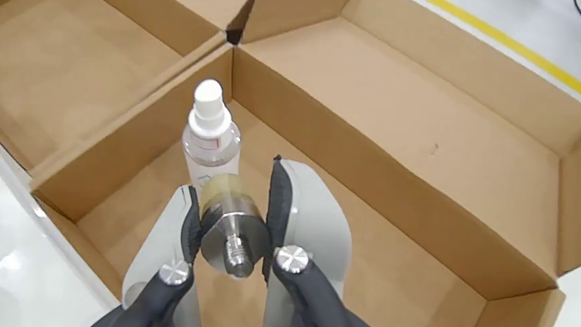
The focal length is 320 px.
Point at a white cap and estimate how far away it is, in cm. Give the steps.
Location: (210, 118)
Opposite edges: (198, 85), (215, 138)
Span in pixels = √((215 − 198)² + (138 − 85)²) = 56 px
Physical span ≈ 3.2 cm
Depth = focal length × physical span / span in pixels = 320 × 3.2 / 56 = 18.3 cm
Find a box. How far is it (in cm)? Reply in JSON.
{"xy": [66, 21], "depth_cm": 39.6}
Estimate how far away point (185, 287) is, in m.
0.086
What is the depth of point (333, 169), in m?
0.304
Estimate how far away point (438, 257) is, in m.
0.275
